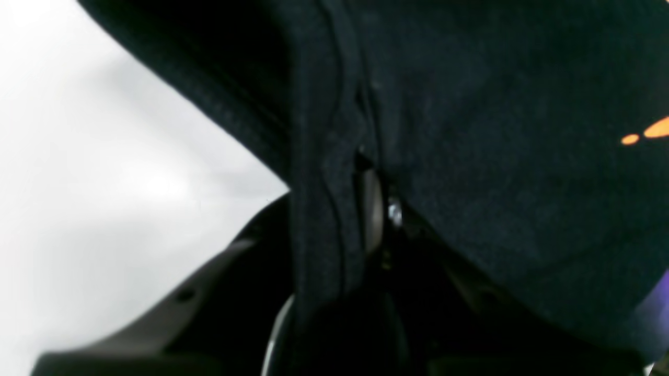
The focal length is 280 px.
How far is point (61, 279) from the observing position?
0.147 meters

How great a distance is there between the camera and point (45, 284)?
0.482 ft

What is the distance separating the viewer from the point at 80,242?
14.2cm

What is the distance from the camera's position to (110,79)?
0.396 feet

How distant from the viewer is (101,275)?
0.147 meters

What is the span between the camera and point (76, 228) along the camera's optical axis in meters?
0.140

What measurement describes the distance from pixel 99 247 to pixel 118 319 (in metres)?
0.044

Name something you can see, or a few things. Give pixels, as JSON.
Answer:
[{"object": "black cloth", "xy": [497, 130]}]

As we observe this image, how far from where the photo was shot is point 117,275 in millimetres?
148

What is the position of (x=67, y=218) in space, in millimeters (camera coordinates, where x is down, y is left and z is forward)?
(14, 135, 138)

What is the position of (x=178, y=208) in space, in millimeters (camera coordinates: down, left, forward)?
(9, 80, 141)

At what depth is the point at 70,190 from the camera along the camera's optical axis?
0.134 metres
